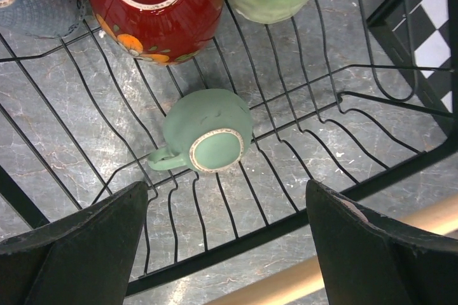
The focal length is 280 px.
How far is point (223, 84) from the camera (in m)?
0.31
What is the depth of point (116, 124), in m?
0.31
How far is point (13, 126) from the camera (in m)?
0.30
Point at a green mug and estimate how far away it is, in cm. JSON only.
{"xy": [206, 130], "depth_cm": 23.8}
